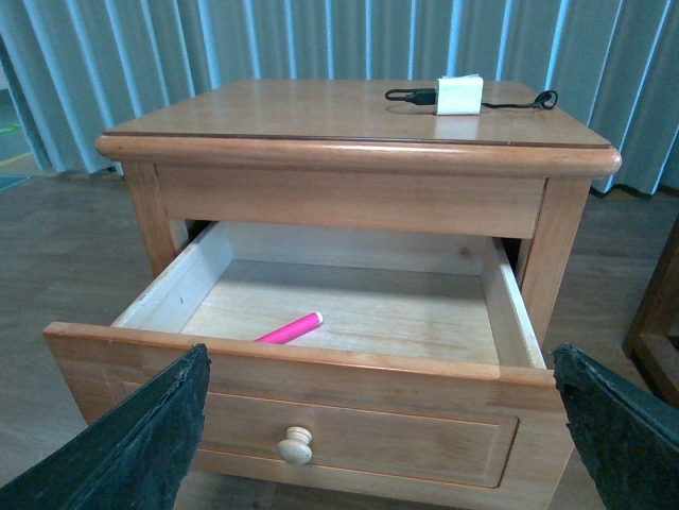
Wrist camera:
Point to the pink marker, then give the depth in centimetres. Format: JSON
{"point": [289, 328], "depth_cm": 44.5}

Please identify which of the spot at pixel 138,53 and the spot at pixel 645,73 is nearest the camera. Format: JSON
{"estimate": "spot at pixel 645,73"}

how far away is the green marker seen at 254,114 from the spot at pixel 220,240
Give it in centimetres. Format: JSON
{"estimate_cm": null}

depth check: the spot at pixel 150,56 vs the open drawer seen at 350,364, which is farther
Format: JSON
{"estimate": "spot at pixel 150,56"}

